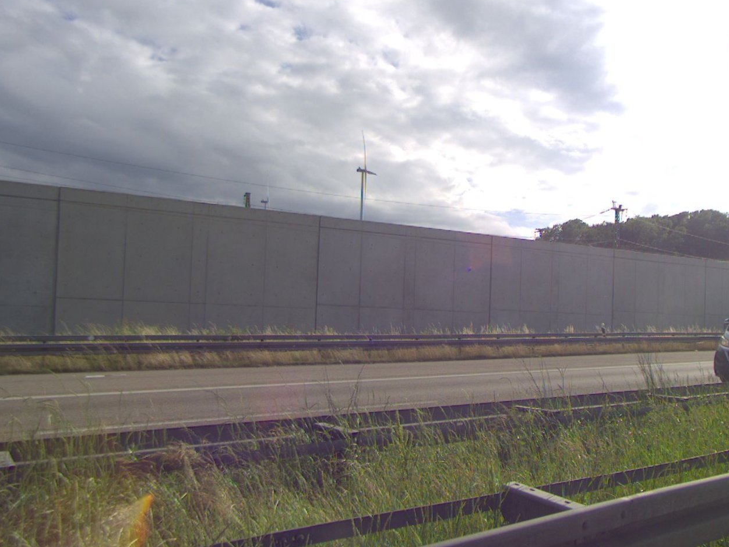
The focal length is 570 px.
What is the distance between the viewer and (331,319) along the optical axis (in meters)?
26.4

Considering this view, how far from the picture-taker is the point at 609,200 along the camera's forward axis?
219 ft

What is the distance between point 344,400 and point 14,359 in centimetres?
1065

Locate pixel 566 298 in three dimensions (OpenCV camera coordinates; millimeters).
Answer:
(12126, 1424, 33477)

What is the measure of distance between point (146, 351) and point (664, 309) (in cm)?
3380

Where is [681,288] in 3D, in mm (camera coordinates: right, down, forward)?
(22359, 997, 38688)

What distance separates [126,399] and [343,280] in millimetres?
17129

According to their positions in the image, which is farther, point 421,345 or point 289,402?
point 421,345

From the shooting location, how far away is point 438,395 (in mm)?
10477

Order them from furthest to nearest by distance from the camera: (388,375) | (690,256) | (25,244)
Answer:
(690,256), (25,244), (388,375)

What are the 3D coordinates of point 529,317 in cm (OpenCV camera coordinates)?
(946, 240, 3199)

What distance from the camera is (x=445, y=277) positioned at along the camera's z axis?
29493mm

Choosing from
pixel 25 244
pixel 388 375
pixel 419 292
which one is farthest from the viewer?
pixel 419 292

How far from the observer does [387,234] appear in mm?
27955

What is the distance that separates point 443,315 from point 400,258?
147 inches

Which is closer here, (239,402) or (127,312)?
(239,402)

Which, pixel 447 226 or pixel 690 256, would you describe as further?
pixel 690 256

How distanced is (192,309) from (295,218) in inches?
229

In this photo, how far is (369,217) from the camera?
27.6 m

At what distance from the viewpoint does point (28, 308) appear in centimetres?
2124

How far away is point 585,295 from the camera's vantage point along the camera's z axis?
1348 inches

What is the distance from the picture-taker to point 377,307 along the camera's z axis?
27573mm

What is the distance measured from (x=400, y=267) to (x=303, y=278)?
506 centimetres
